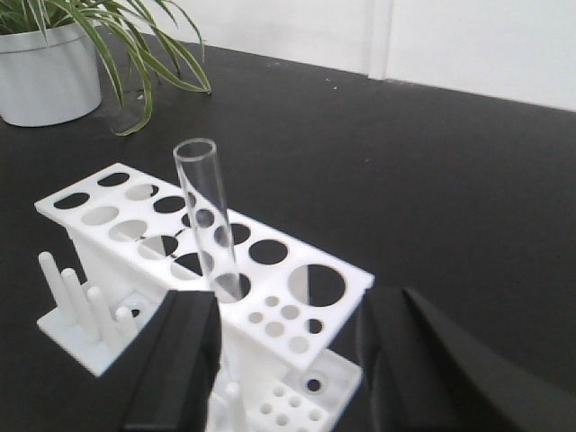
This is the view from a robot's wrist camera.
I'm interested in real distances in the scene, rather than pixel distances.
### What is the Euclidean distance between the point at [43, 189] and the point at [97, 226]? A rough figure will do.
~26 cm.

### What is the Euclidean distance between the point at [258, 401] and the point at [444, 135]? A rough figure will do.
~44 cm.

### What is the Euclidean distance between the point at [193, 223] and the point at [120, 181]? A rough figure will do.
~33 cm.

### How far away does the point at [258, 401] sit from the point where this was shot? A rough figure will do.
~27 cm.

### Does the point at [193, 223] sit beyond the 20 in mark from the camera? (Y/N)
N.

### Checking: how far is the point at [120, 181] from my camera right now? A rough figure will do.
~51 cm.

